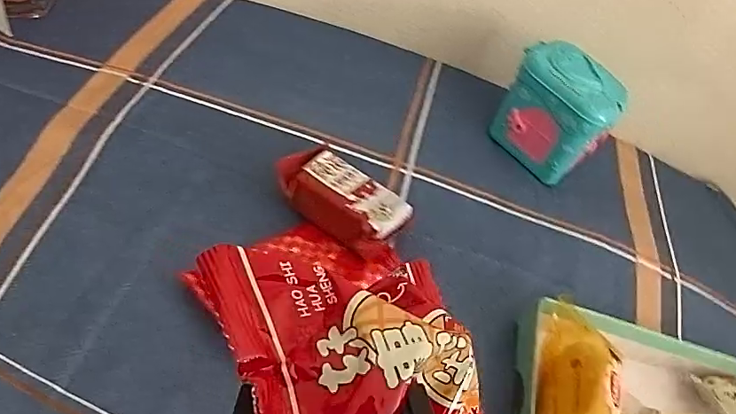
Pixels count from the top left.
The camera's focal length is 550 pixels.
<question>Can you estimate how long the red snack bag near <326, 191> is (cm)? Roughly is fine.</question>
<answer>about 8 centimeters</answer>
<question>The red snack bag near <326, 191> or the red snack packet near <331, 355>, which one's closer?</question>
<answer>the red snack packet</answer>
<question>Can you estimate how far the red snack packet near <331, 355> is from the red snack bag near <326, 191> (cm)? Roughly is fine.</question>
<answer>about 21 centimeters</answer>
